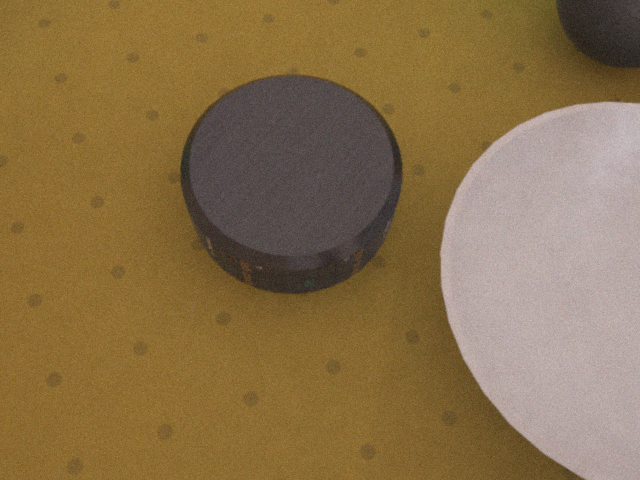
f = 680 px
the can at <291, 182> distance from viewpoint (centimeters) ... 25.1
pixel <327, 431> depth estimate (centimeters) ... 25.1
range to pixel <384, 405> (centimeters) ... 25.5
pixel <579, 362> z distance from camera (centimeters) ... 25.9
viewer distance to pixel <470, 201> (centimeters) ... 25.4
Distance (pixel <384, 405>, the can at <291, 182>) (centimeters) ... 9.1
